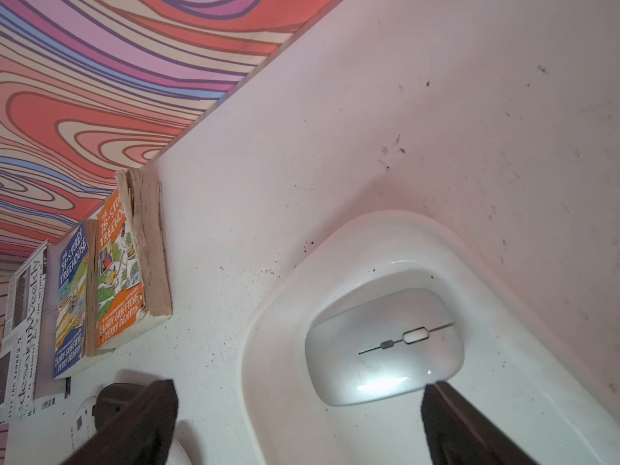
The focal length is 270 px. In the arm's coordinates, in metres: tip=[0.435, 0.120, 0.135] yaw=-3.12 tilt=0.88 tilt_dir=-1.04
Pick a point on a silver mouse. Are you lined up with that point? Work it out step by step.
Silver mouse: pixel (388, 346)
Spot straight below the gripper: (381, 365)
Error right in the picture ≈ 0.006 m
Error up in the picture ≈ 0.011 m
Picture right, in the arm's axes = (cos(yaw), sin(yaw)) = (cos(-3.12), sin(-3.12)) = (-1.000, -0.022)
Picture up, in the arm's axes = (-sin(yaw), cos(yaw)) = (0.022, -1.000)
Move = error right * picture right + error up * picture up = 0.006 * (-1.000, -0.022) + 0.011 * (0.022, -1.000) = (-0.006, -0.011) m
Goal = tip + move = (0.435, 0.120) + (-0.006, -0.011) = (0.429, 0.109) m
Length of the move = sqrt((-0.006)^2 + (-0.011)^2) = 0.013 m
Lined up (within 0.02 m)? 0.013 < 0.02, so yes
